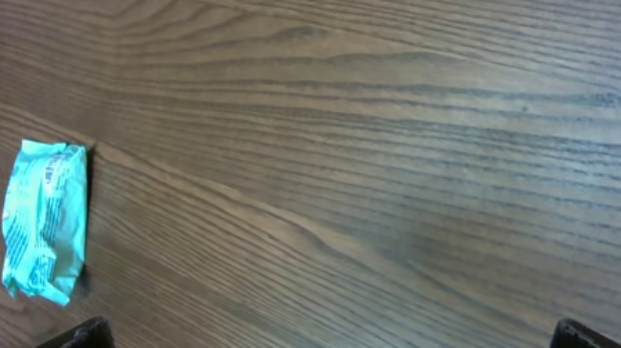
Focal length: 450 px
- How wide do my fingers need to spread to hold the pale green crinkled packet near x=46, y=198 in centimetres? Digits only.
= 6.5
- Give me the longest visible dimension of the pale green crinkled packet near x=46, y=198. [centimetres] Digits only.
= 12.1
